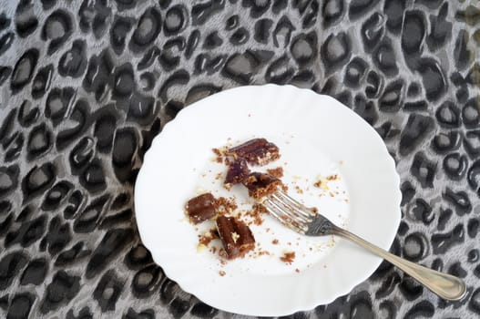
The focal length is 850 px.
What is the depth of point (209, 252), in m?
0.644
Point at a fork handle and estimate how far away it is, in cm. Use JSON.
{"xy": [414, 270], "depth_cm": 62.1}
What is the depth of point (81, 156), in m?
0.720
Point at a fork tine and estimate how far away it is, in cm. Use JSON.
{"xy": [284, 217], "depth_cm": 65.4}
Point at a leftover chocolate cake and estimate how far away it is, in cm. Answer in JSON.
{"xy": [256, 151], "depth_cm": 68.7}
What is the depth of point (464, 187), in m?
0.696
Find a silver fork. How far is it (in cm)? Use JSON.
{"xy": [326, 227], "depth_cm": 64.4}
